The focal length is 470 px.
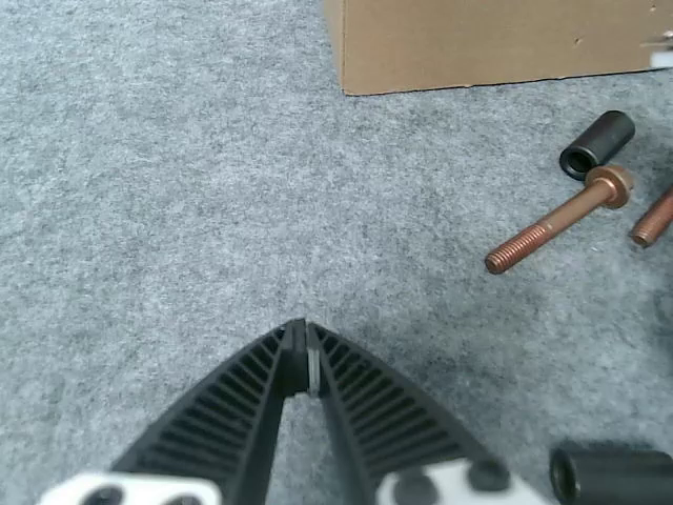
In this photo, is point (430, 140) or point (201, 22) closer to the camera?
point (430, 140)

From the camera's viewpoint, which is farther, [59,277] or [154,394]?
[59,277]

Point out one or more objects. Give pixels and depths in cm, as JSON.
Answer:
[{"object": "sleeve", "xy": [597, 144], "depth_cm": 21.2}, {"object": "bolt", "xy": [556, 222], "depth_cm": 20.0}, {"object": "box wall", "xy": [494, 42], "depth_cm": 23.2}]

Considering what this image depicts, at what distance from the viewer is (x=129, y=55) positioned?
0.27 m

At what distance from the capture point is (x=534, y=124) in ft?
0.79

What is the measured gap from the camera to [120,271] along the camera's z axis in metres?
0.20

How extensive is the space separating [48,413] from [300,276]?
0.10 metres

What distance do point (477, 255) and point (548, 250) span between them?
3.0cm

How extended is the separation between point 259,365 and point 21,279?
141 millimetres

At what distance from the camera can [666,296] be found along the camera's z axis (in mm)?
193

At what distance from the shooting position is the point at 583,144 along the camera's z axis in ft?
0.70

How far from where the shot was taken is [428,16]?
215mm

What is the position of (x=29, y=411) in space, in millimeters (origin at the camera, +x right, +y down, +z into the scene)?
(-109, 57, 169)

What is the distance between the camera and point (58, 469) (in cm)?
16.0

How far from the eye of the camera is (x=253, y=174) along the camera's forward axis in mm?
224

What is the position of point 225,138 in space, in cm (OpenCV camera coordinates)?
(-5.4, -5.7, 23.5)

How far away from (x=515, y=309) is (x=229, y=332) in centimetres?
11.3

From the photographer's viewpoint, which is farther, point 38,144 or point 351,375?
point 38,144
